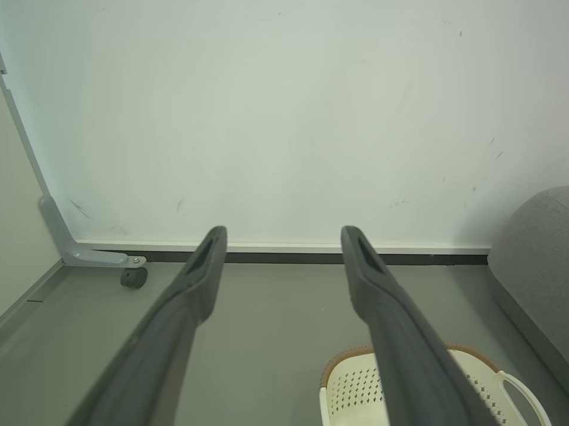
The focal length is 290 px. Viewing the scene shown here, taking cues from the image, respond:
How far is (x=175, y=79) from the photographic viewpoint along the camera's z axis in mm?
586

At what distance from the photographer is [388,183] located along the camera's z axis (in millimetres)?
710

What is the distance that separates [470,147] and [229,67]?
0.574 m

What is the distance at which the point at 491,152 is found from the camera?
67.7 centimetres

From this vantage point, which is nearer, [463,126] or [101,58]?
[101,58]

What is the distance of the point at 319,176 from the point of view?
697 millimetres

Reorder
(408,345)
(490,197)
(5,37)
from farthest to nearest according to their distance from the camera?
1. (490,197)
2. (5,37)
3. (408,345)

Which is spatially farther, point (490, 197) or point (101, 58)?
point (490, 197)

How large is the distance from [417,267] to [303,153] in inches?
19.02

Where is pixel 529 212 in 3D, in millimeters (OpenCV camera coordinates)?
(526, -2, 595)

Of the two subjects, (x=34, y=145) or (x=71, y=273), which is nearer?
(x=34, y=145)

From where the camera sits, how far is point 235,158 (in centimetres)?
66.9

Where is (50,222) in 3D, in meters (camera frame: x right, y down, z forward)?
(-0.539, 0.022, 0.636)

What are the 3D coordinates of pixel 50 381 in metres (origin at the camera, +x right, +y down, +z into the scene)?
(-0.447, 0.322, 0.504)

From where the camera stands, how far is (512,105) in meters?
0.626

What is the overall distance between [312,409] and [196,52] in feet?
2.353

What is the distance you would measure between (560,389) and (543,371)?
0.041m

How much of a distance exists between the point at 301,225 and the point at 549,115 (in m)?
0.633

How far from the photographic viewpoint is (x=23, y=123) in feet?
1.872

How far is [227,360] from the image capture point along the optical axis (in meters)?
0.571

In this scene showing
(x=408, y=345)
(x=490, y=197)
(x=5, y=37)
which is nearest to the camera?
(x=408, y=345)

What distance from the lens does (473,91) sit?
2.007 feet

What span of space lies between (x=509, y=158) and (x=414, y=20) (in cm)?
40.6
